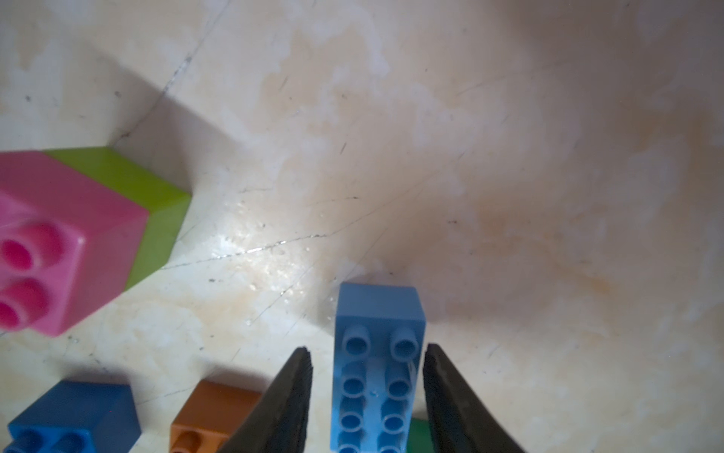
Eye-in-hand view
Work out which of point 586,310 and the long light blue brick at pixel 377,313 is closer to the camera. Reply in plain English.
Between point 586,310 and the long light blue brick at pixel 377,313, the one more in the foreground is the long light blue brick at pixel 377,313.

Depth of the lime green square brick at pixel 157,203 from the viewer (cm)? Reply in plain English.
The lime green square brick at pixel 157,203 lies at roughly 7.9 cm from the camera.

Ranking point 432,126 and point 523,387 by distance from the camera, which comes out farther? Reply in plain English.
Of the two, point 432,126 and point 523,387, the farther is point 523,387.

